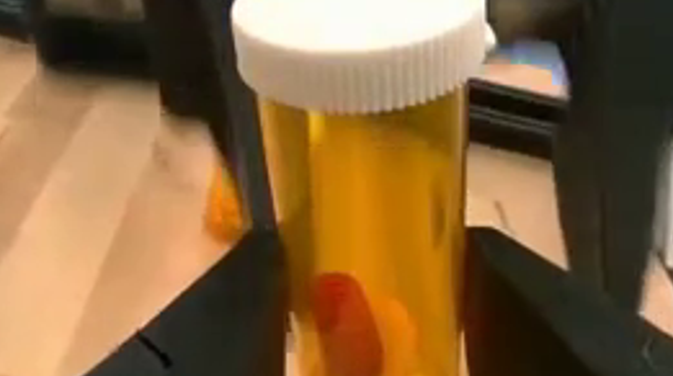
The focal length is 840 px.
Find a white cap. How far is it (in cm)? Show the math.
Location: (362, 29)
Opposite edges: (234, 44), (486, 22)
Apparent size = sqrt((486 - 234)^2 + (44 - 22)^2) = 253 px
Actual size: about 2.5 cm
Depth = focal length * actual size / apparent size = 840 * 2.5 / 253 = 8.3 cm
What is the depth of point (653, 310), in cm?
46.4
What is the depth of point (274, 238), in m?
0.102
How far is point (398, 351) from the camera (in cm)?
9.1
